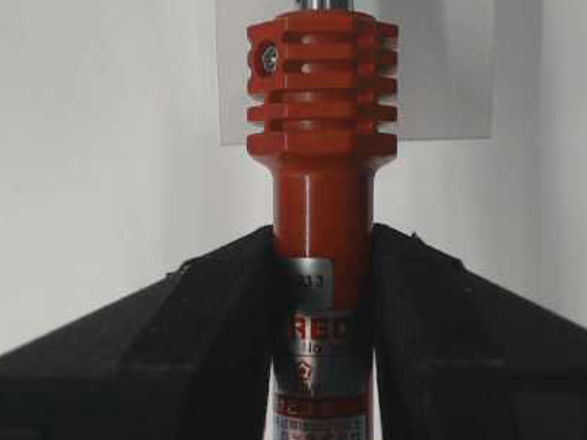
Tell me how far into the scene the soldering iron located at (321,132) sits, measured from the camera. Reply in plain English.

Roughly 6 inches from the viewpoint.

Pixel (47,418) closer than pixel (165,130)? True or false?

True

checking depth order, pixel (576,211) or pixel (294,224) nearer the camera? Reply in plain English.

The nearer one is pixel (294,224).

